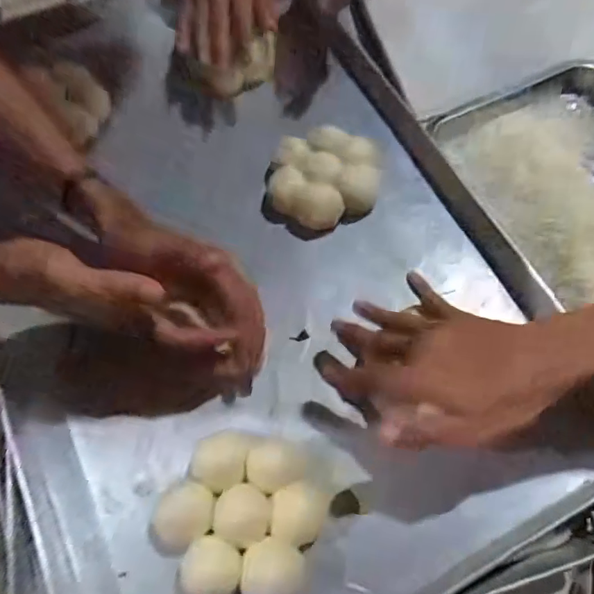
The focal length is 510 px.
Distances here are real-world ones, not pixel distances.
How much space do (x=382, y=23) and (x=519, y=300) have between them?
2.663 ft

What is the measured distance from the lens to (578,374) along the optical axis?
29.9 cm

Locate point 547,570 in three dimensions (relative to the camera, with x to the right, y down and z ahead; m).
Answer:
(0.193, 0.210, 0.362)

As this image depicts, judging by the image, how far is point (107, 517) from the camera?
399 mm

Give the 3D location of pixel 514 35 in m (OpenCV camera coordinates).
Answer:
(0.487, -0.576, 1.105)

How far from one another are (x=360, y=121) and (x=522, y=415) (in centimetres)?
39.4

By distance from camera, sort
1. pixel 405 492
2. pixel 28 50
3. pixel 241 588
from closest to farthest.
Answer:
pixel 241 588 → pixel 405 492 → pixel 28 50

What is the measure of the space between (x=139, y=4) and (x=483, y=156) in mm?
459

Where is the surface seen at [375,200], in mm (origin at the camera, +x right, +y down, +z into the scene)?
(80, -94, 498)

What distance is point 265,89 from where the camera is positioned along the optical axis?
1.893 feet

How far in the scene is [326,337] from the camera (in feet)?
1.488

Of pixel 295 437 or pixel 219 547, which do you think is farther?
pixel 295 437

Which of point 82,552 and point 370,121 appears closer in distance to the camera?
point 82,552

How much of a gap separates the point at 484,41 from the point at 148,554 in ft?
3.914

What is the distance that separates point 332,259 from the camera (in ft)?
1.594

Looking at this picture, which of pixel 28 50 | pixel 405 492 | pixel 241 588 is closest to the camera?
pixel 241 588

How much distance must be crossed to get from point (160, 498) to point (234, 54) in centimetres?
44.7

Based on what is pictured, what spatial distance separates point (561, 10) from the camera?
1.074 meters

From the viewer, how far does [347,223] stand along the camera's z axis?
49.3cm

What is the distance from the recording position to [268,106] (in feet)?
1.923

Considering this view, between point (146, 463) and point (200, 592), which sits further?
point (146, 463)

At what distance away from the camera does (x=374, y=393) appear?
0.394m

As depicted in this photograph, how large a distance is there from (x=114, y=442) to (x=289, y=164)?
0.295 m
